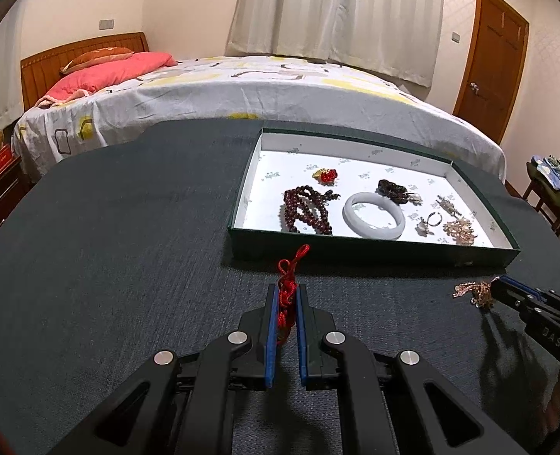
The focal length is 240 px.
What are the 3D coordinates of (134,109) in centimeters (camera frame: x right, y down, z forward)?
(-41.3, -33.5, 51.9)

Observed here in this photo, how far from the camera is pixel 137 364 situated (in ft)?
0.381

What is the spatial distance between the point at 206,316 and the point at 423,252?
0.176 meters

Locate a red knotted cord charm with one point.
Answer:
(289,272)

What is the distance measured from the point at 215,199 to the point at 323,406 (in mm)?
213

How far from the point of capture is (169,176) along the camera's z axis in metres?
0.272

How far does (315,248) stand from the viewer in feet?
0.567

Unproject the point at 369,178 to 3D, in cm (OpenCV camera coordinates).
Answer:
(11.9, -6.6, 29.9)

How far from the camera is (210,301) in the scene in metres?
0.160

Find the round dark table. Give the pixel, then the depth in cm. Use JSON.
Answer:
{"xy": [114, 235], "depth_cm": 19.5}

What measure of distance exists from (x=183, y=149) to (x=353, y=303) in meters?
0.314

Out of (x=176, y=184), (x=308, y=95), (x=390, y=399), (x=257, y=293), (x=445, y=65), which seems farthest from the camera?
(x=445, y=65)

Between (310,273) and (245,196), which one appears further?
(245,196)

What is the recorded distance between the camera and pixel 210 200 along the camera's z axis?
9.50 inches

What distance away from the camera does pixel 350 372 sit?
0.058m

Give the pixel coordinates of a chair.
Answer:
(555,200)

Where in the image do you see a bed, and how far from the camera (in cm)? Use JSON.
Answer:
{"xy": [226, 88], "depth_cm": 50.4}

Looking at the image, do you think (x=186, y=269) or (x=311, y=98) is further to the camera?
(x=311, y=98)

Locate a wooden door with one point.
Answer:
(492,57)

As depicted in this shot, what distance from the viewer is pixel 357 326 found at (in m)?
0.151

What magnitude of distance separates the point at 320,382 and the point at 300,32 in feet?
6.406

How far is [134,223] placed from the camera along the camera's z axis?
0.687 feet

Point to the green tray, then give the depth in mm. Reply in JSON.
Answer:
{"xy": [365, 252], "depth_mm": 174}
